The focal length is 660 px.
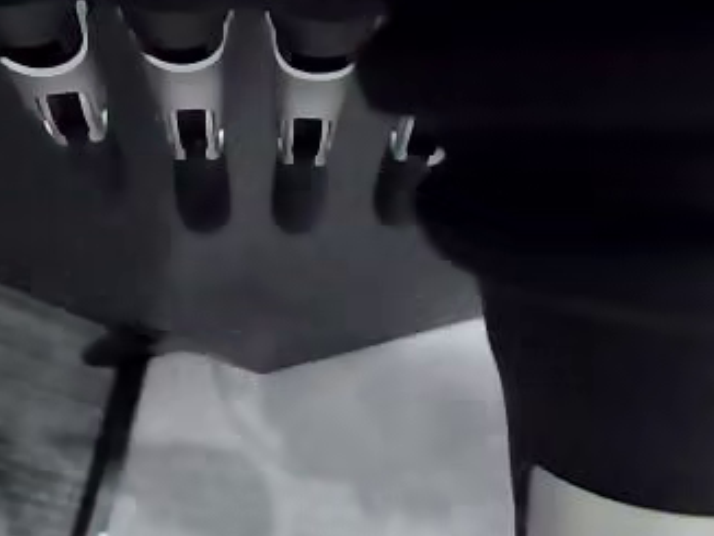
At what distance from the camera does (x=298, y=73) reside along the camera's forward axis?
0.442ft

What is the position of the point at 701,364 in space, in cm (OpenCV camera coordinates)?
(3.6, 1.0, 7.0)

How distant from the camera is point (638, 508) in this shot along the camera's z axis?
88 millimetres

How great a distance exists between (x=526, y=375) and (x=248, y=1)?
0.200 ft

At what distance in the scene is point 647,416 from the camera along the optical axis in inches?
3.06

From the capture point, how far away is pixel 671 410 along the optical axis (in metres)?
0.075

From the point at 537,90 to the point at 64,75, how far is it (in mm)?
95

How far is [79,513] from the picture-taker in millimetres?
621

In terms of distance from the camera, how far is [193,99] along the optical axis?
0.138 metres

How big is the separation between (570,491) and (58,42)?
10.9cm

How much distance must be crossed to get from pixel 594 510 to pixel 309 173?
99 mm

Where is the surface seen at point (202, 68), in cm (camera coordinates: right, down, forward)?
(-3.0, -3.9, 13.2)

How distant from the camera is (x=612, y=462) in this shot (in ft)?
0.280

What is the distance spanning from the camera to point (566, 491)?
0.315 feet

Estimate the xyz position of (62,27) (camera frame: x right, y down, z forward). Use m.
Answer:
(-0.047, -0.038, 0.106)

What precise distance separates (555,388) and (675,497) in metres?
0.020

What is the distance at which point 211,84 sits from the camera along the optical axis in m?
0.138
